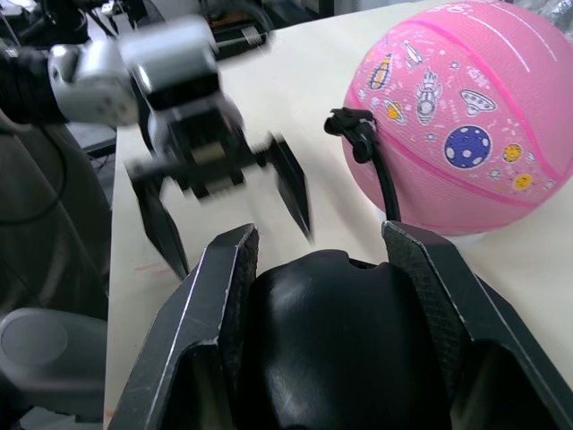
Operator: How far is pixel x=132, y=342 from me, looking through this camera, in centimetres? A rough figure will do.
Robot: Roughly 27 centimetres from the viewpoint.
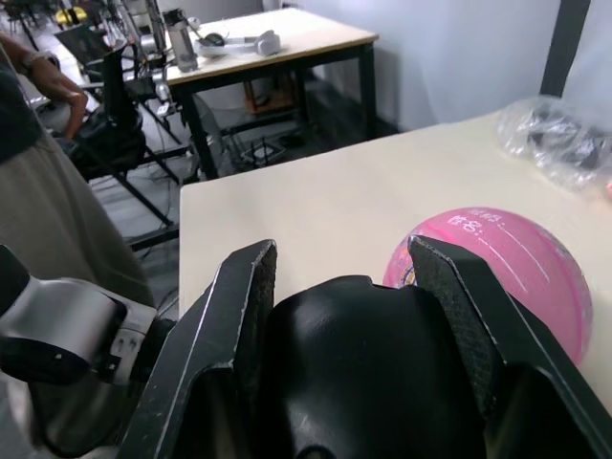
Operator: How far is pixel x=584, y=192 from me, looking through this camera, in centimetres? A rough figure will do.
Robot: Roughly 58 centimetres from the viewpoint.
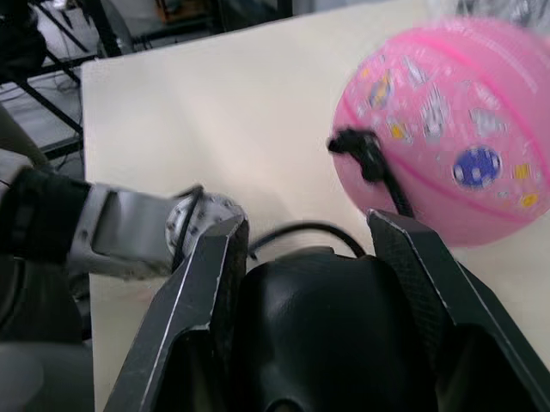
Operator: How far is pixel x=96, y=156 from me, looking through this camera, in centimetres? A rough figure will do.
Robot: Roughly 42 centimetres from the viewpoint.
